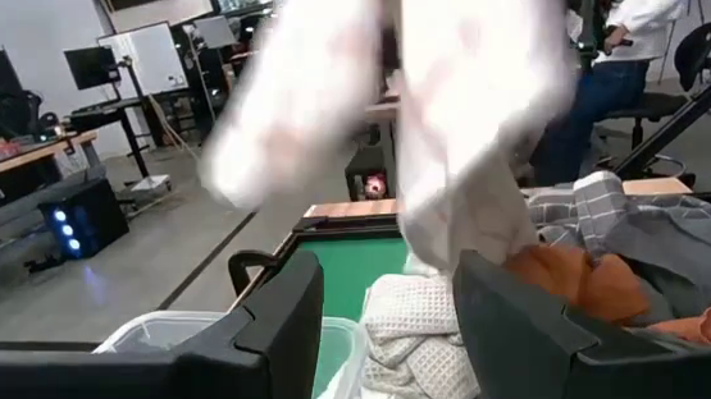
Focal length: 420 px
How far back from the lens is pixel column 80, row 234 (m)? 3.101 m
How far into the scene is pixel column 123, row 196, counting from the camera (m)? 3.897 m
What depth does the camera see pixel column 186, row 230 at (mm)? 3250 mm
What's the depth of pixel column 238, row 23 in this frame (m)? 4.930 m
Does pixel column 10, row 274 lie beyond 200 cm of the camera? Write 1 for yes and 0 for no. 1
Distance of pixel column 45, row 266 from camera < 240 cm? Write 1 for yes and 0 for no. 0
